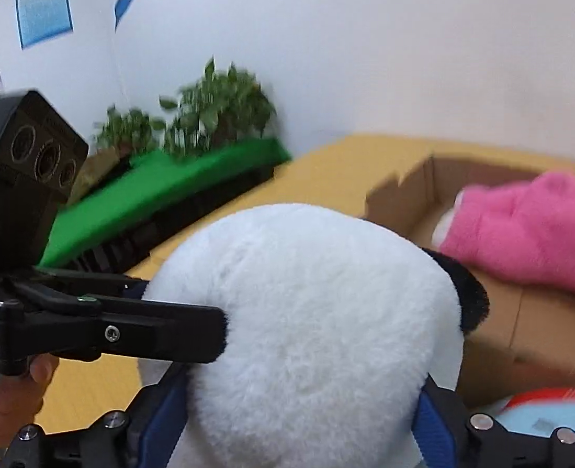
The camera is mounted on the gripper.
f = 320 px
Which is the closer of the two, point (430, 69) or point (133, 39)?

Point (430, 69)

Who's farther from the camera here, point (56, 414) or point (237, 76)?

Point (237, 76)

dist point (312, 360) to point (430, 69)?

97.3 cm

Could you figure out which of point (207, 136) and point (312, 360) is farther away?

Point (207, 136)

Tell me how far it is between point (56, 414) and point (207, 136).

112.7 cm

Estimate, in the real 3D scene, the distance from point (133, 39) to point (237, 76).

109.6 cm

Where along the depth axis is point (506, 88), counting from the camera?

66.8 cm

